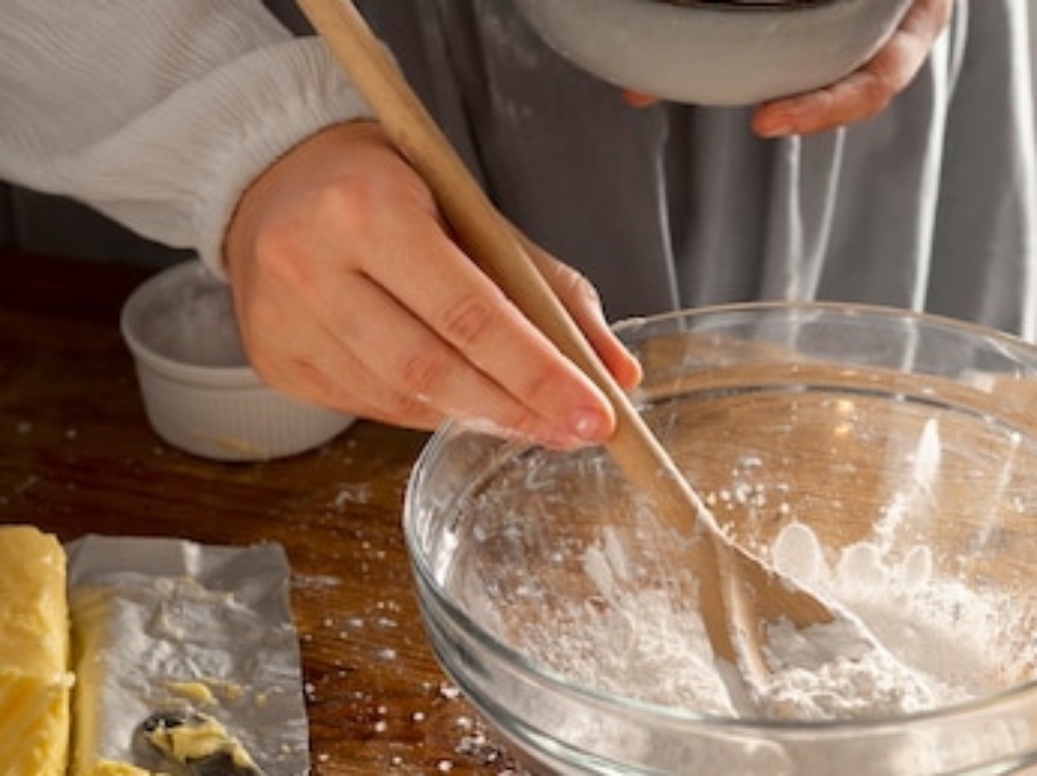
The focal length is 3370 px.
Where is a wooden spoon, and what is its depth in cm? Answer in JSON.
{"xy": [522, 280], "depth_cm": 95.1}
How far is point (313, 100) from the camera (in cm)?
99.9
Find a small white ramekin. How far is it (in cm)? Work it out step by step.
Pixel: (211, 376)
Edge pixels: (133, 292), (289, 456)
Span in pixels = √((289 − 133)² + (456 − 292)²) = 226 px
Physical span ≈ 7.5 cm
Distance from the camera = focal length × physical span / span in pixels = 3370 × 7.5 / 226 = 111.8 cm
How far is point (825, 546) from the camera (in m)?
1.040
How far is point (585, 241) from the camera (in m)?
1.199
